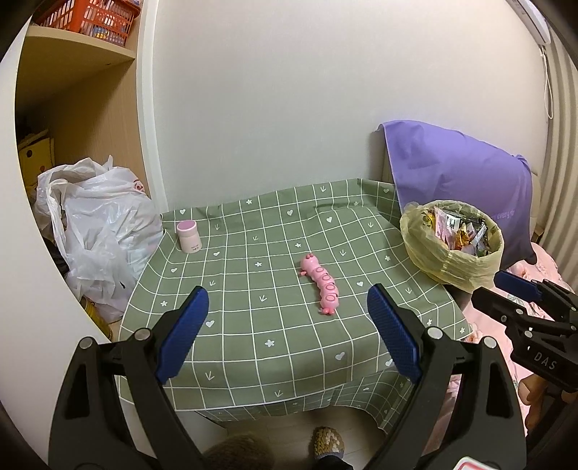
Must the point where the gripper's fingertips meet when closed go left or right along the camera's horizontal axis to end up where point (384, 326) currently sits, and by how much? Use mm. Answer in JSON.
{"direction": "right", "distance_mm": 46}

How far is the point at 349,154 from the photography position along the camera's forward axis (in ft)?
1.81

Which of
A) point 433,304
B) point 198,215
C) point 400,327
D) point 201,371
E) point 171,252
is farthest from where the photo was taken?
point 198,215

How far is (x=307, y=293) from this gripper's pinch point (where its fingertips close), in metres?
0.28

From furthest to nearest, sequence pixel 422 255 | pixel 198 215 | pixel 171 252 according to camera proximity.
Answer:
pixel 198 215
pixel 171 252
pixel 422 255

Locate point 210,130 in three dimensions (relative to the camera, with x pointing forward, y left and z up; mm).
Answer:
(459, 176, 235)

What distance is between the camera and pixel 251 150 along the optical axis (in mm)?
506

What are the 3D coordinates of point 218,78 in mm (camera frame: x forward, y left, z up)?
(397, 151, 344)

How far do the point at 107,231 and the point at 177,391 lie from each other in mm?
268

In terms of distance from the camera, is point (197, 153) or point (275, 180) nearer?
point (197, 153)

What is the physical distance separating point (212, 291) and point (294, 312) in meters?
0.16

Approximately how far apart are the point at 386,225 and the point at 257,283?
33.8 centimetres

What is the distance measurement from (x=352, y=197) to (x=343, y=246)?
15.0 centimetres

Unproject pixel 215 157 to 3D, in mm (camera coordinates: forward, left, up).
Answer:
(496, 170, 178)

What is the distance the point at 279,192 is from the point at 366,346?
40.4cm

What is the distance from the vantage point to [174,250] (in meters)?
0.47

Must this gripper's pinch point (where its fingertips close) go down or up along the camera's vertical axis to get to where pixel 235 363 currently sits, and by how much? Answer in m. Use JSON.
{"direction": "down", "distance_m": 0.148}

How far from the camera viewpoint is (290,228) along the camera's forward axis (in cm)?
55.4

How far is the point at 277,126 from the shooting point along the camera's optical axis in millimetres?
486

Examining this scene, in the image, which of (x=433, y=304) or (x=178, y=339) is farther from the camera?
(x=433, y=304)

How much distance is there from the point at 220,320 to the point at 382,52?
0.73m

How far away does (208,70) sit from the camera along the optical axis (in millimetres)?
381

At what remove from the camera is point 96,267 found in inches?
8.71

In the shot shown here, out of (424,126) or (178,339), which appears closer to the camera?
(178,339)

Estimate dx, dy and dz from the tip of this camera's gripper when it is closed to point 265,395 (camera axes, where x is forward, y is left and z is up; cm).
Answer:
(12.4, 2.9, -19.8)

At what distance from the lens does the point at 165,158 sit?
1.535 ft

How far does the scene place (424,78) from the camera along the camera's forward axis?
1.483 feet
